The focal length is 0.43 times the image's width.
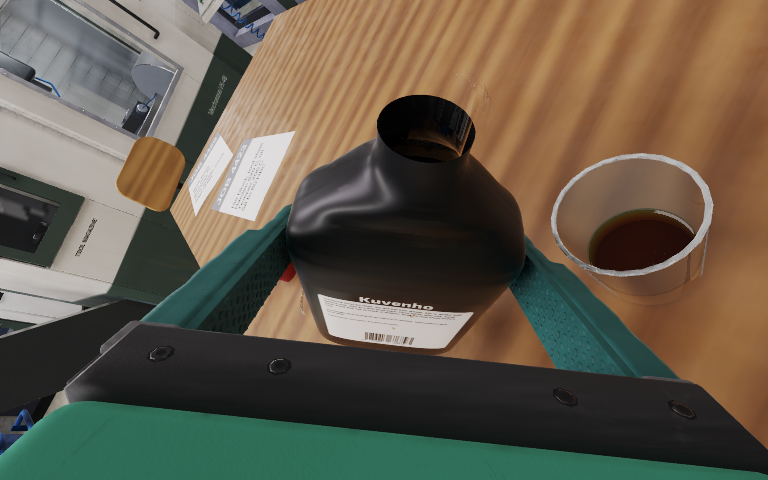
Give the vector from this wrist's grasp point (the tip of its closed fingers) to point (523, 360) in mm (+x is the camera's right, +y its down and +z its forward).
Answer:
(98, 97, 61)

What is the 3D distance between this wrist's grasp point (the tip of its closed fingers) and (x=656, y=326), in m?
0.176

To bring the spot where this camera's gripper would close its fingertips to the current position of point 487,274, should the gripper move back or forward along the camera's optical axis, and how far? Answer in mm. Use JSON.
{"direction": "back", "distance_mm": 55}

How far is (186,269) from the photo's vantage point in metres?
2.290

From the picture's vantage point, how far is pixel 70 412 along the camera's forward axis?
0.056 meters

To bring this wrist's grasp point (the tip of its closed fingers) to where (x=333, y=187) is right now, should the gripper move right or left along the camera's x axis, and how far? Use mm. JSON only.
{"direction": "left", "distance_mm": 32}

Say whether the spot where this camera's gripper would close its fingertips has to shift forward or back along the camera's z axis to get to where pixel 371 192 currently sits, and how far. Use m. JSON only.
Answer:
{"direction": "back", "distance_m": 0.079}

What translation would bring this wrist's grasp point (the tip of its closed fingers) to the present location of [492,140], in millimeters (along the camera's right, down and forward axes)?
(105, -104, 161)

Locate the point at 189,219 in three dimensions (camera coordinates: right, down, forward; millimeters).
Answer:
(-577, -61, 1025)

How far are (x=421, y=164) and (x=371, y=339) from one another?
17.2 cm

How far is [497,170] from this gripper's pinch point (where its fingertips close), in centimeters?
19.0

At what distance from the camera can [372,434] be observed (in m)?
0.058

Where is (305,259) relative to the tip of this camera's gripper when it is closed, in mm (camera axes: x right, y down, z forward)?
(-47, 12, -48)

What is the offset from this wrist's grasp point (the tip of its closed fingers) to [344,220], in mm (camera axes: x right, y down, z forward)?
(-27, -5, -69)

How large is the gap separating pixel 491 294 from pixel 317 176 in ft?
0.333

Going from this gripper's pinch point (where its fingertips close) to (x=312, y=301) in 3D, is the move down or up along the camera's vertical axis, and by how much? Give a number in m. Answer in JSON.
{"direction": "down", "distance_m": 0.040}

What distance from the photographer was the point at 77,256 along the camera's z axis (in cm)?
189.0

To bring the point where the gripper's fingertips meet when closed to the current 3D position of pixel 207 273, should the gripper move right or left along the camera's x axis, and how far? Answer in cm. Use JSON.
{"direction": "left", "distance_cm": 7.2}

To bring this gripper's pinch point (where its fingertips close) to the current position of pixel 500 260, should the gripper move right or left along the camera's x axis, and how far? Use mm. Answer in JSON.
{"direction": "right", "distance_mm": 40}

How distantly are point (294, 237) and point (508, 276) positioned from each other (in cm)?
9.9
